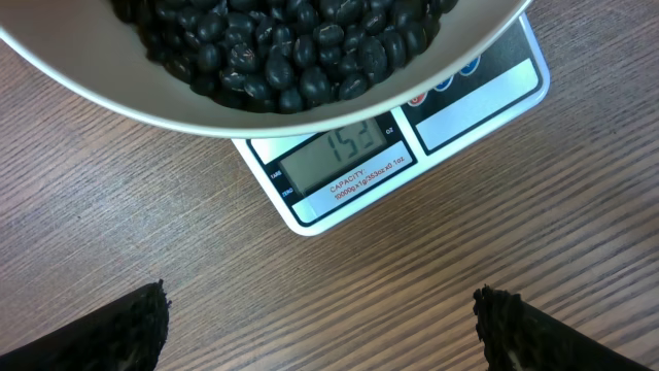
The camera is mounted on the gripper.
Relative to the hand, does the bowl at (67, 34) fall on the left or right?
From what I can see, left.
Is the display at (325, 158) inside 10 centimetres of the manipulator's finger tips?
yes
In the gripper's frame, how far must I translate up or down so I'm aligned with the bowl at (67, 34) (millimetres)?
Move the gripper 69 millimetres up.
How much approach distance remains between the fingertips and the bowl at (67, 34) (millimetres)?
The bowl at (67, 34): 60 millimetres.
